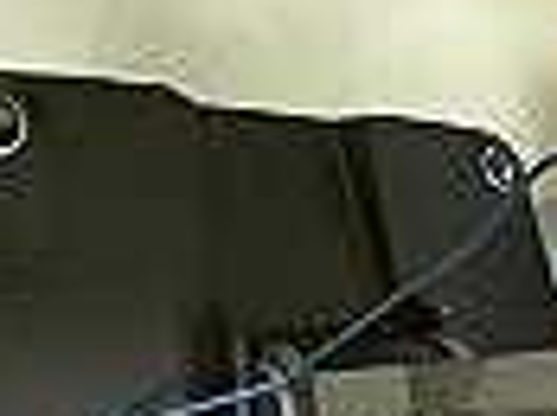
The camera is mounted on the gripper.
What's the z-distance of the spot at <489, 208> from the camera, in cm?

about 65.2 centimeters

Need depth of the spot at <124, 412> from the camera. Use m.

about 0.409 meters

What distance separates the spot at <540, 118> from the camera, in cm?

about 120.4 centimeters

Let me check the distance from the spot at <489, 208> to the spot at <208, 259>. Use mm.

about 346 millimeters

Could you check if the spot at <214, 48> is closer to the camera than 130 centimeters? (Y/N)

Y

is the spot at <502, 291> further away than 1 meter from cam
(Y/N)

N

